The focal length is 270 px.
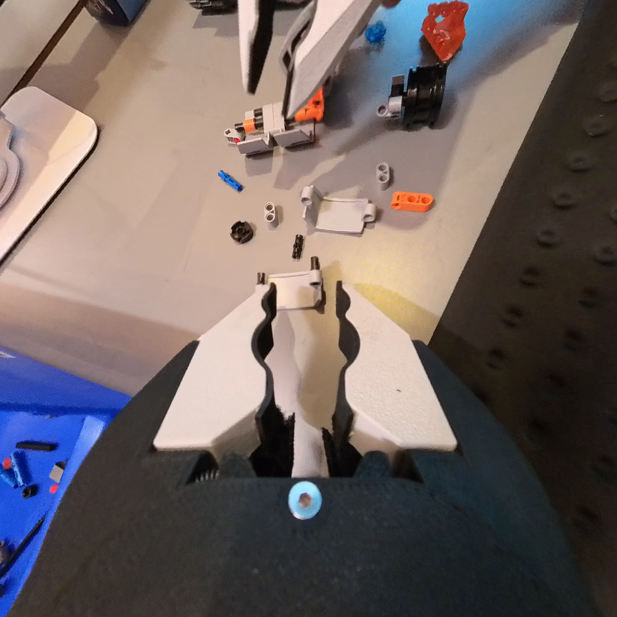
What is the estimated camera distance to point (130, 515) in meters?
0.05

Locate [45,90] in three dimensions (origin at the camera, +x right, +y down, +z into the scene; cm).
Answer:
(-29.2, -24.2, 30.2)

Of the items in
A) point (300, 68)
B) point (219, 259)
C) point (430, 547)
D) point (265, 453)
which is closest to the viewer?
point (430, 547)

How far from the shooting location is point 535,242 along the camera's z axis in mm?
133

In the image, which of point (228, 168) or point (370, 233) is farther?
point (228, 168)

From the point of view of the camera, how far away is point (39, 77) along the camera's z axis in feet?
1.02

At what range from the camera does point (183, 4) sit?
0.28 meters

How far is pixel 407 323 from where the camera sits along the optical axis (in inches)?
6.11

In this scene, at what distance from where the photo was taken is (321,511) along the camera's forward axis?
47mm

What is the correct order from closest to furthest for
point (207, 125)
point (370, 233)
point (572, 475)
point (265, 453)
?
point (572, 475), point (265, 453), point (370, 233), point (207, 125)

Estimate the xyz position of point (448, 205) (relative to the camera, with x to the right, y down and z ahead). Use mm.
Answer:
(86, -64, 168)

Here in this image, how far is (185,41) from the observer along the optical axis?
0.877 feet

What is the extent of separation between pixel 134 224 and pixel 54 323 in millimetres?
101

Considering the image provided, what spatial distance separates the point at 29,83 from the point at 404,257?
18.35 inches

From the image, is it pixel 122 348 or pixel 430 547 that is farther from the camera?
pixel 122 348

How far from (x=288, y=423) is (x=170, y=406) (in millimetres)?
98

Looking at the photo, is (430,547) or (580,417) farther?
(580,417)

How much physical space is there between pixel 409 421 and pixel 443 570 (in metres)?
0.03

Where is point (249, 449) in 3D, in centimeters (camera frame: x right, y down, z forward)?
(-1.6, 3.8, 7.2)

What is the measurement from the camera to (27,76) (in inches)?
12.54

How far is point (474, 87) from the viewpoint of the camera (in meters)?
0.18

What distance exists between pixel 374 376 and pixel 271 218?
14.6 centimetres

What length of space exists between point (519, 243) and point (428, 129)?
104mm
